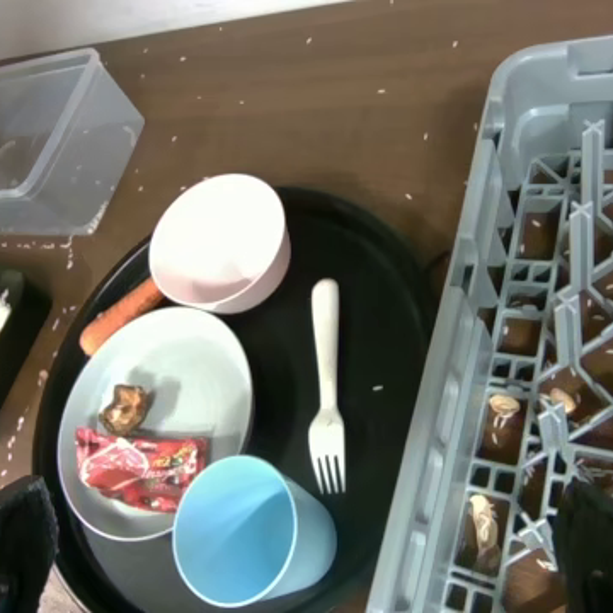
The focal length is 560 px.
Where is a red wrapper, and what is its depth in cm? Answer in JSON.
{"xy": [140, 469], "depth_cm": 43.2}
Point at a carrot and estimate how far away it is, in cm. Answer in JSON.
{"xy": [143, 297], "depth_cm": 49.6}
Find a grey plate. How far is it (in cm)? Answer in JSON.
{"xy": [174, 355], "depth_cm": 47.2}
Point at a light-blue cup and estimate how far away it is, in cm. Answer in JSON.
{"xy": [254, 528], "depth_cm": 36.0}
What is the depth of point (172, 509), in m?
0.396
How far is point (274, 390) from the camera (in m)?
0.422
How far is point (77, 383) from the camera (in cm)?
48.2
